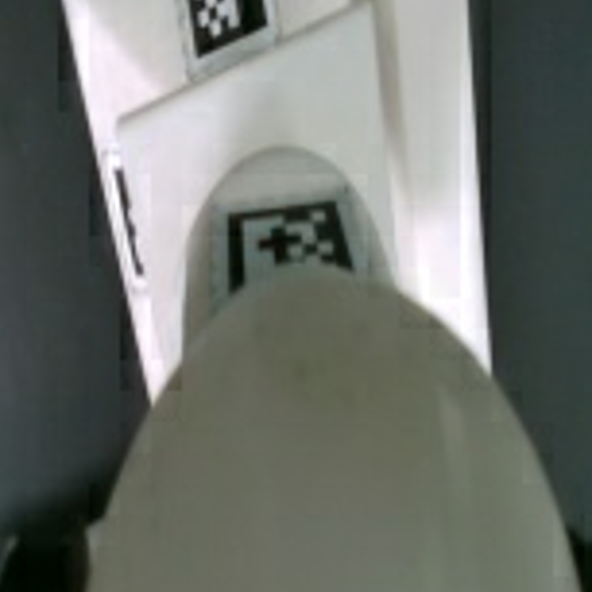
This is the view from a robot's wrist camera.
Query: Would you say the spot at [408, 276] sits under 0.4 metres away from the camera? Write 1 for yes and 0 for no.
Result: 1
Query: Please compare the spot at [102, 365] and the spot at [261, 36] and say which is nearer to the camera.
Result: The spot at [261, 36].
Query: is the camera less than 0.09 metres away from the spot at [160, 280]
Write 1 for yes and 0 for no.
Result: 0
